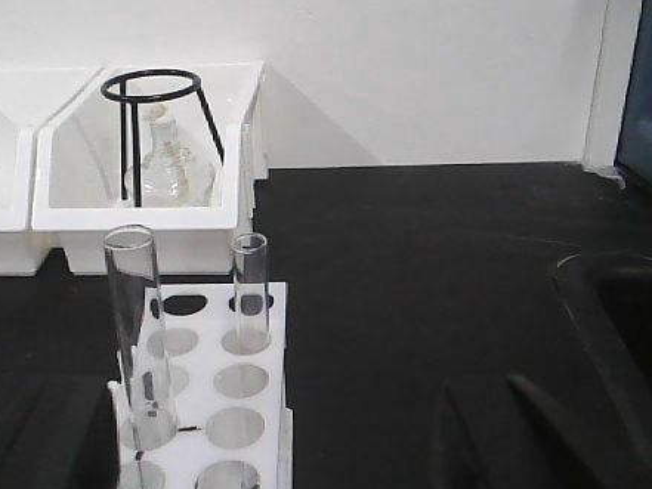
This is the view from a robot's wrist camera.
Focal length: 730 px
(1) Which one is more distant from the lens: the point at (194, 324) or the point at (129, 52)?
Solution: point at (129, 52)
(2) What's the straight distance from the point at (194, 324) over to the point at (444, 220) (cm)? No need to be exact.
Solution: 34
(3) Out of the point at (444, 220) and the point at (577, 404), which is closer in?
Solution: point at (577, 404)
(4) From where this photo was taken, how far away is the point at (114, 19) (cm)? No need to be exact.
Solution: 68
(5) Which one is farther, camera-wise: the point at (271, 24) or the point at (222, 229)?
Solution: point at (271, 24)
